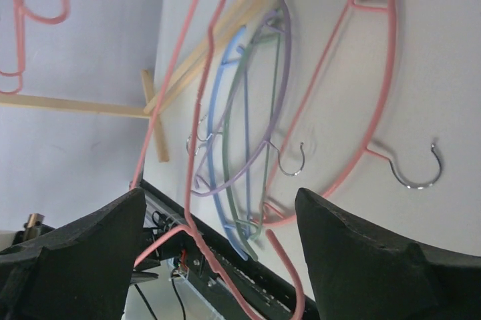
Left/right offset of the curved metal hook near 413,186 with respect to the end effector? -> right by 219 mm
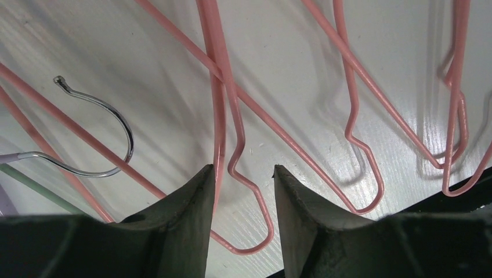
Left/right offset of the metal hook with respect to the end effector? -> left by 137 mm
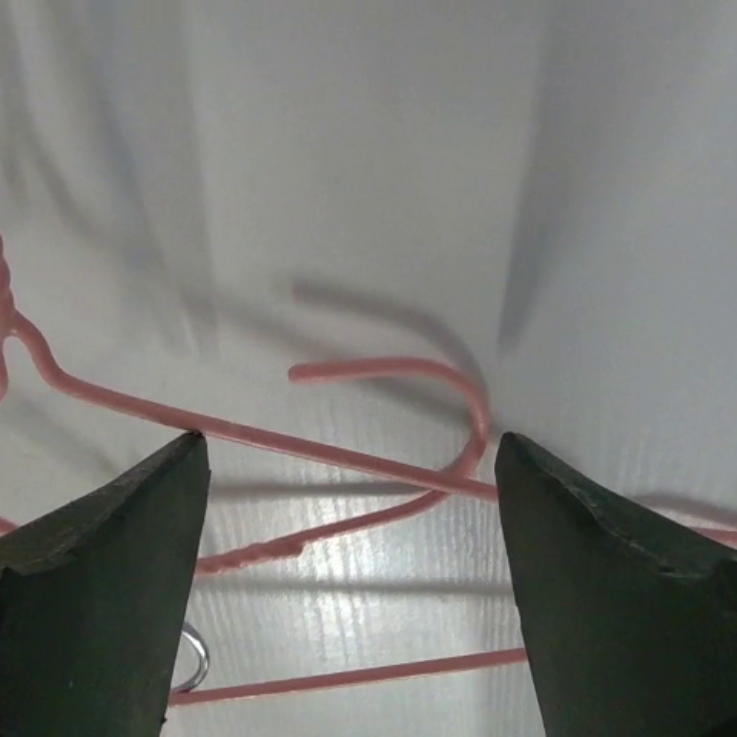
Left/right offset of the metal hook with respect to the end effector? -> left by 56 mm
